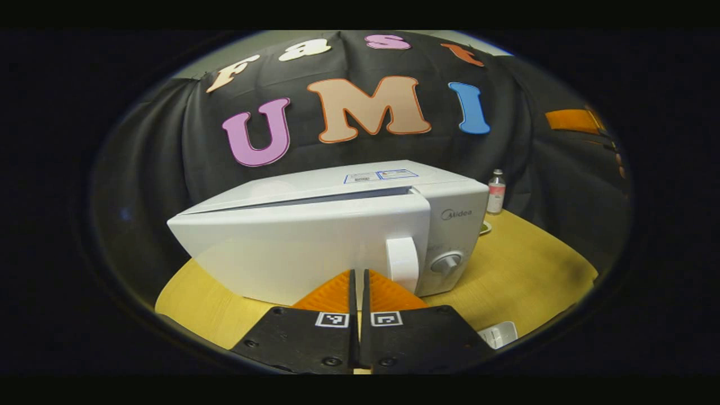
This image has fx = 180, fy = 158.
depth reading for point (283, 147) (millimeters) = 510
estimated depth of point (289, 84) (millimeters) = 415
viewer distance to point (412, 265) (millimeters) = 123
spatial distance point (450, 130) to point (401, 91) (millimeters) = 216
extra depth of point (450, 130) over point (337, 74) (millimeters) = 81
